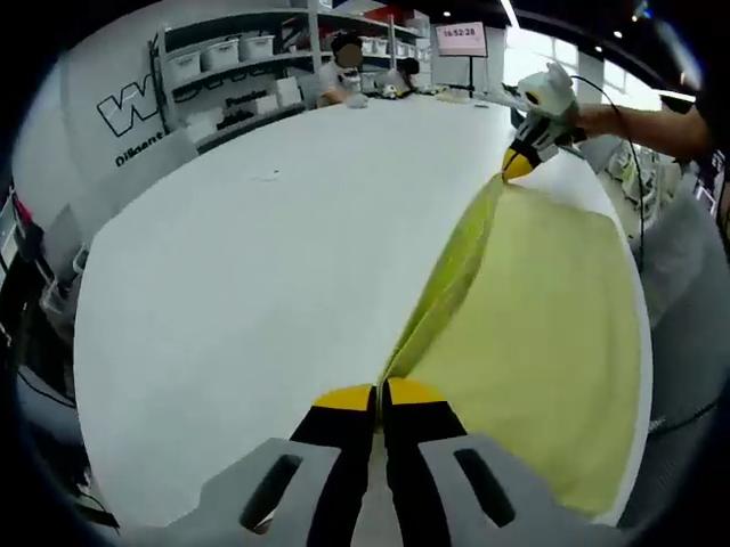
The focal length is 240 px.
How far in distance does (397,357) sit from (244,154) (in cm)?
62.2

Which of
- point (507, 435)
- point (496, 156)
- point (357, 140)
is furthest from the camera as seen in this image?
point (357, 140)

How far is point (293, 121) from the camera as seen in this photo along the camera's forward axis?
2.526 feet

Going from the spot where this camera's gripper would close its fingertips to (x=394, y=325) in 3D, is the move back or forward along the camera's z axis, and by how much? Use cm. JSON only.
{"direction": "forward", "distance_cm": 4.0}

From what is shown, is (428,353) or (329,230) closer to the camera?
(428,353)

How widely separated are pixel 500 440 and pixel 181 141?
118.2 centimetres

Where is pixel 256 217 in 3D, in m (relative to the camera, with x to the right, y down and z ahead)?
(-0.145, -0.071, 0.277)

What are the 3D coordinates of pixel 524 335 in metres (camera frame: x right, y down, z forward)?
(0.111, 0.045, 0.145)

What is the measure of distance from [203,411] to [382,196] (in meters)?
0.29

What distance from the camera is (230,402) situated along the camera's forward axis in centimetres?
12.5

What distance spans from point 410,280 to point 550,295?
126 millimetres

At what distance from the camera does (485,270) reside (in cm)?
18.7

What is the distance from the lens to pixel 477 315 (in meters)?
0.16

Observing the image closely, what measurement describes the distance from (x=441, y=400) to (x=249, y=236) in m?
0.25

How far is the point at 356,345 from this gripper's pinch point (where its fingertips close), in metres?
0.03

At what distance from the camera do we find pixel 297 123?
0.72 m

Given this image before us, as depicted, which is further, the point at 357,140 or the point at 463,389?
the point at 357,140

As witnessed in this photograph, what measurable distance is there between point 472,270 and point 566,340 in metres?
0.10

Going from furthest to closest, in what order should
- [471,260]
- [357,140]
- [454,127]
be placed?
[454,127], [357,140], [471,260]

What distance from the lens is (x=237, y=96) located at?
1.77 metres

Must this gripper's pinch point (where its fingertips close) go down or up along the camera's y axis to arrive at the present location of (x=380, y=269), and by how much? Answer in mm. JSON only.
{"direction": "up", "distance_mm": 54}

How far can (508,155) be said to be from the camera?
0.28m

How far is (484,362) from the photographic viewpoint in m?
0.13

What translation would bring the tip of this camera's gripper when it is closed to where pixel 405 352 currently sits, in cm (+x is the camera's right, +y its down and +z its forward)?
(2.3, -0.4, 1.2)

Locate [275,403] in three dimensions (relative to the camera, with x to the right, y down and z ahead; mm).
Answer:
(-59, 82, 127)

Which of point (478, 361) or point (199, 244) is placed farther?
point (199, 244)

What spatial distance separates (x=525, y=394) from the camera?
0.381ft
